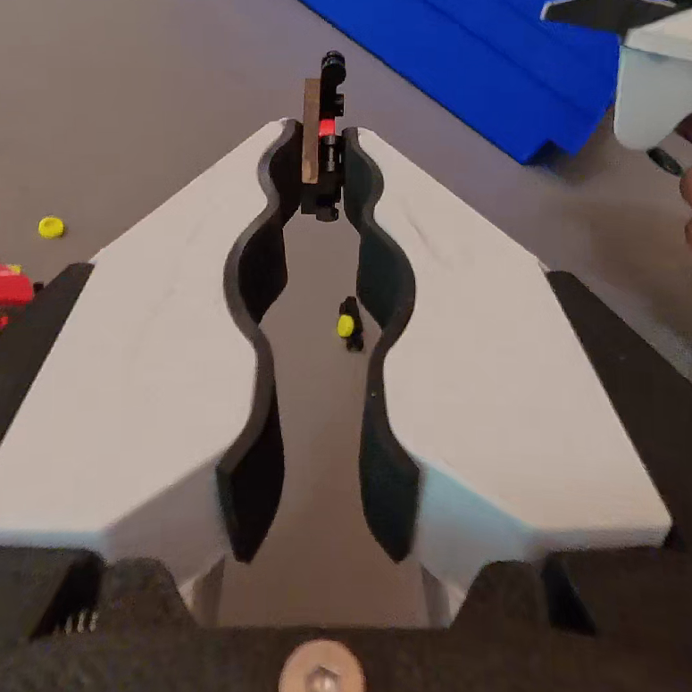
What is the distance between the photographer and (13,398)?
7.9 cm

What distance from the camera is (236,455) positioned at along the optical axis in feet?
0.243

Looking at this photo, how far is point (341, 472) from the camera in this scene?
245 millimetres

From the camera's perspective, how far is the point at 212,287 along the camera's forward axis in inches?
3.60

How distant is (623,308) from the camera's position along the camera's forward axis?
0.382 m

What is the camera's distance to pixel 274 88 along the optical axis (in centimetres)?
35.8
